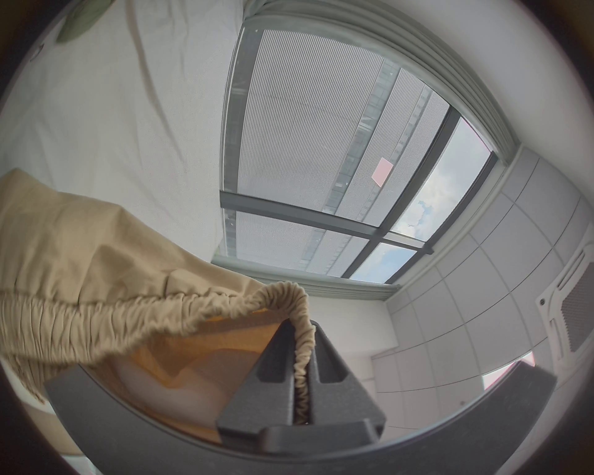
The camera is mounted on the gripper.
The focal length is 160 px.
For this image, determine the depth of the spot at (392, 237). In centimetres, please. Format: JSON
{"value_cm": 164.8}
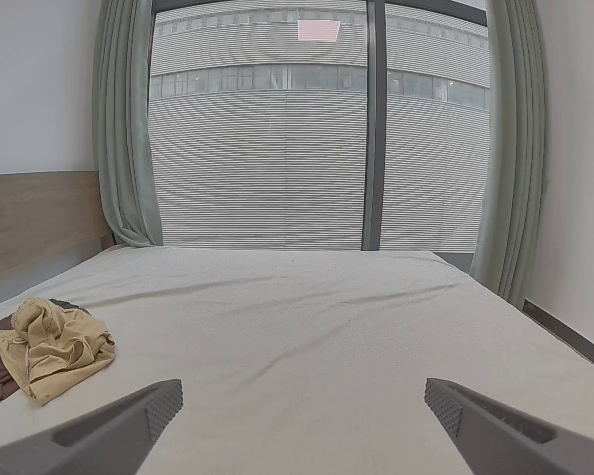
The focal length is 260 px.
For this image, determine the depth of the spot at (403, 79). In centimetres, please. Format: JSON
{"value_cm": 133.4}
